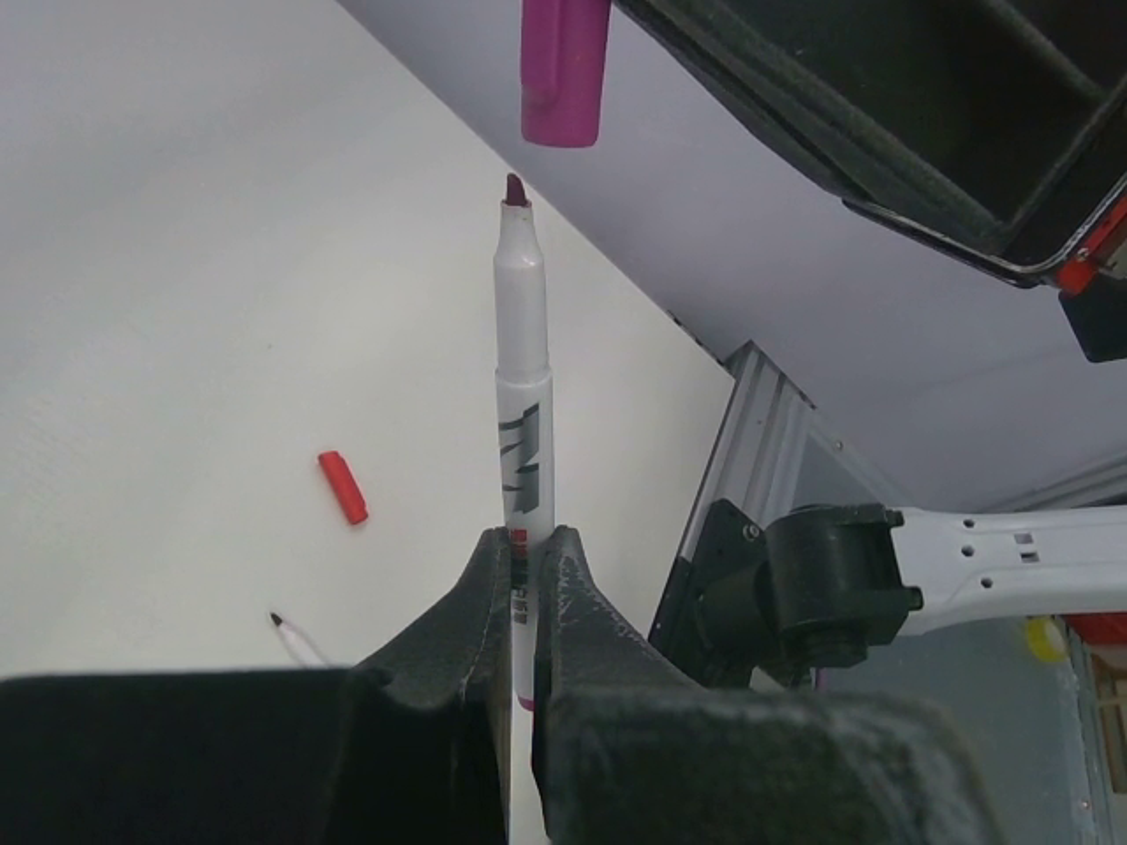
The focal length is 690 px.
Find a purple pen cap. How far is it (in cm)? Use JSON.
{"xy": [560, 30], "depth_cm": 8.6}
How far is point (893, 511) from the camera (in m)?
0.391
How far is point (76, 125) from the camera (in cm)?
37.6
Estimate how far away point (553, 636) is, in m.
0.090
